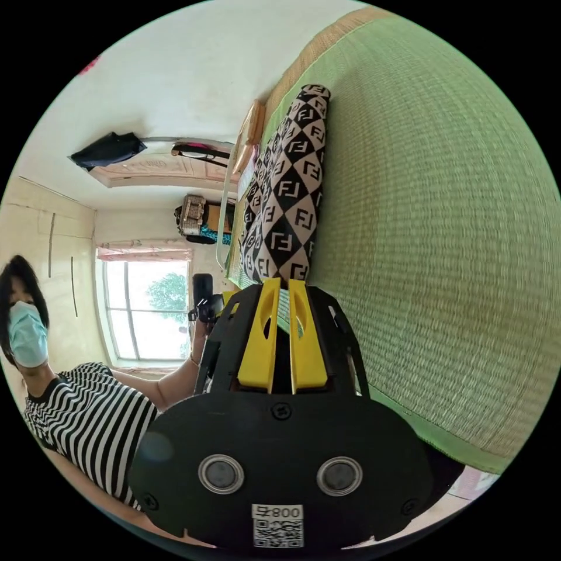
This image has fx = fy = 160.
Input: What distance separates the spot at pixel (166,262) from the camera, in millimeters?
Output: about 2746 millimeters
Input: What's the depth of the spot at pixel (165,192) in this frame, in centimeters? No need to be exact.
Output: about 181 centimeters
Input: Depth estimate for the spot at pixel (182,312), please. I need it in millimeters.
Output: about 3114 millimeters
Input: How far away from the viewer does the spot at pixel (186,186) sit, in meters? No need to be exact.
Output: about 1.71 meters
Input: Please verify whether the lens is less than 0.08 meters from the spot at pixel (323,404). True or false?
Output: true
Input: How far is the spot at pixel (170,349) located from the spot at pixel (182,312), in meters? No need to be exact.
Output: about 1.02 meters
